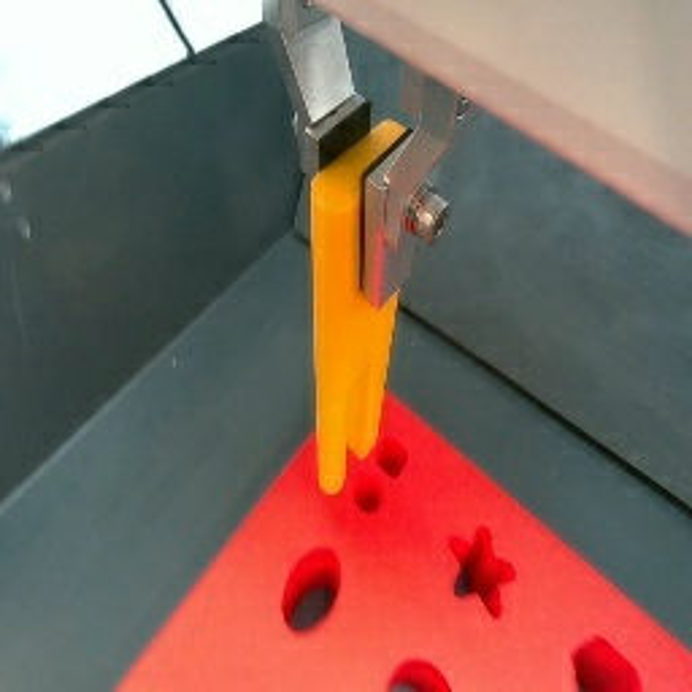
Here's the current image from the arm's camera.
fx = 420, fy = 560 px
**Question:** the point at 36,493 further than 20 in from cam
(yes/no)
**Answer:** no

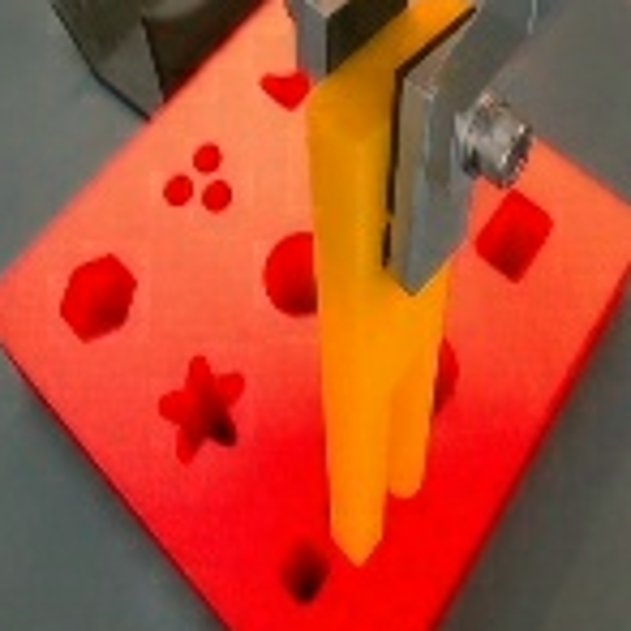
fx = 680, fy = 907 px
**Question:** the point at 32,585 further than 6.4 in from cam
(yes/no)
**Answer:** yes

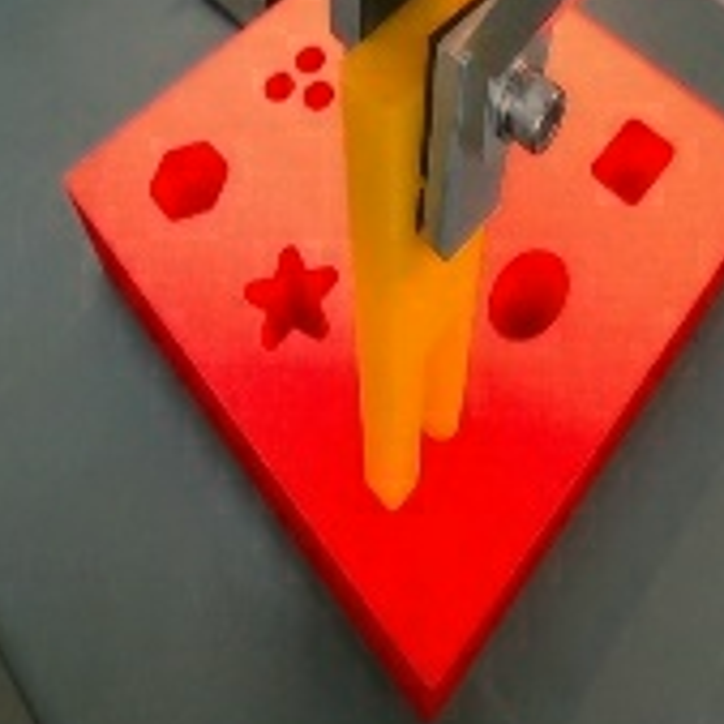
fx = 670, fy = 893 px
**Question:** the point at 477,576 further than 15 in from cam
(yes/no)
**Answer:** no

